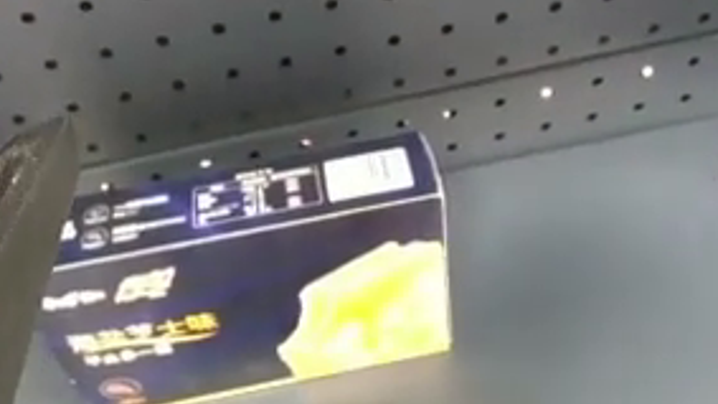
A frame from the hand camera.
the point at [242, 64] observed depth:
0.401 metres
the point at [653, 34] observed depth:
0.417 metres
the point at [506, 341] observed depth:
0.369 metres
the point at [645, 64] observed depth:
0.427 metres
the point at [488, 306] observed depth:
0.383 metres
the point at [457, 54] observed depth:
0.411 metres
